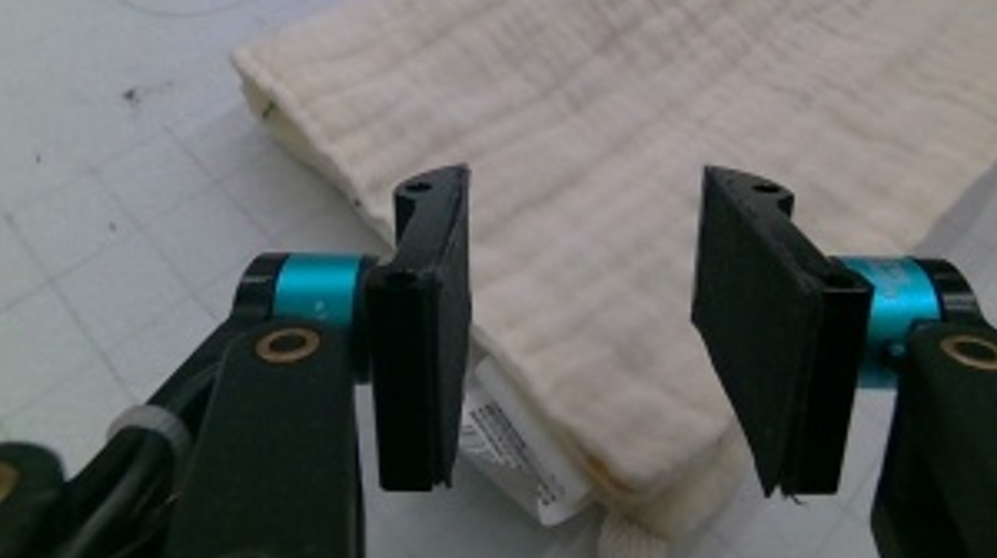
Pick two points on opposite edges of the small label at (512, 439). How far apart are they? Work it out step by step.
Physical size ≈ 1.4 cm
Edge pixels: (477, 467), (537, 420)
Size in the image = √((537 - 477)² + (467 - 420)²) = 76 px
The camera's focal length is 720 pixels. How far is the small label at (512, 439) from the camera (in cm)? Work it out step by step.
Depth = focal length · physical size / size in the image = 720 · 1.4 / 76 = 13.3 cm
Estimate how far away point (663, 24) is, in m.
0.215
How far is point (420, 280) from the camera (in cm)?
7.2
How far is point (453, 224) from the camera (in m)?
0.085
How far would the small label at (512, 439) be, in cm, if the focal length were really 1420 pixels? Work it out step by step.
Depth = focal length · physical size / size in the image = 1420 · 1.4 / 76 = 26.2 cm
